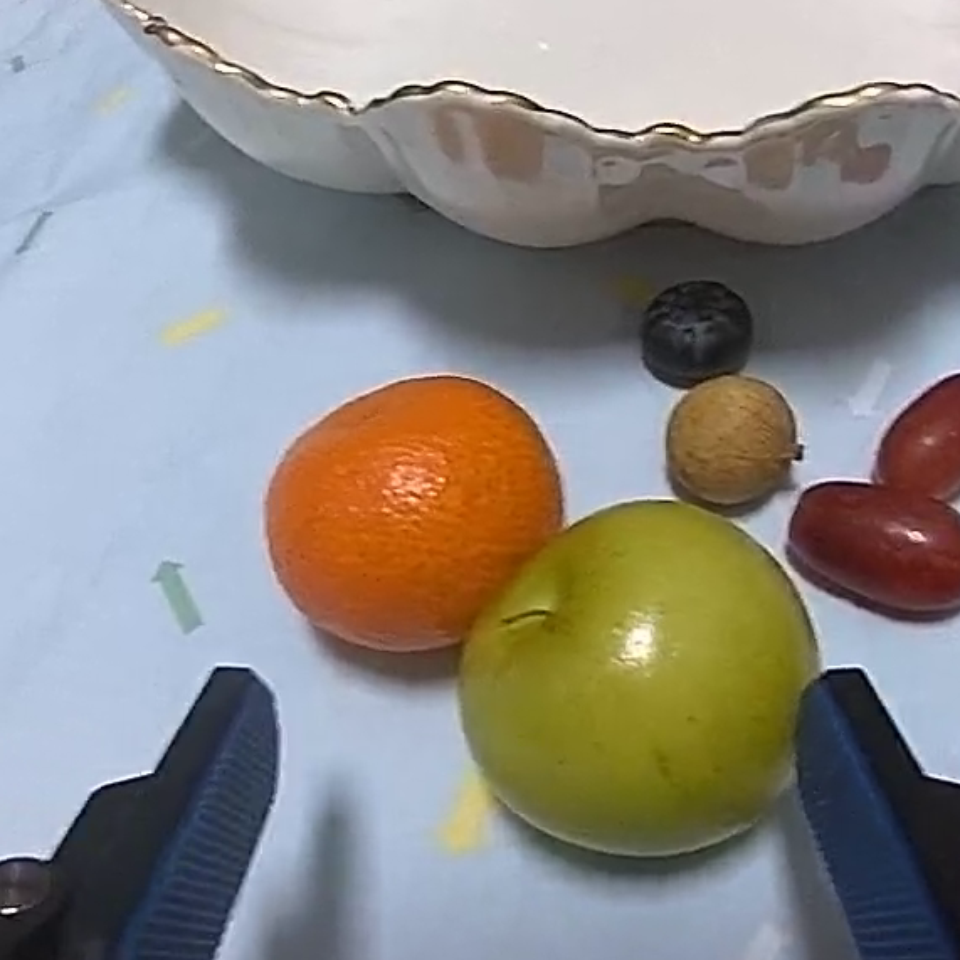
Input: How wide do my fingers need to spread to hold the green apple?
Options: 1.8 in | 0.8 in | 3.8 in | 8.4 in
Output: 1.8 in
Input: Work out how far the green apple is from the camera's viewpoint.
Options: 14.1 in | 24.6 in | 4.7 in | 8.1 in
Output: 4.7 in
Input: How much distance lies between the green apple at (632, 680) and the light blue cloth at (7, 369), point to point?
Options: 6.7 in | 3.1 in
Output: 6.7 in
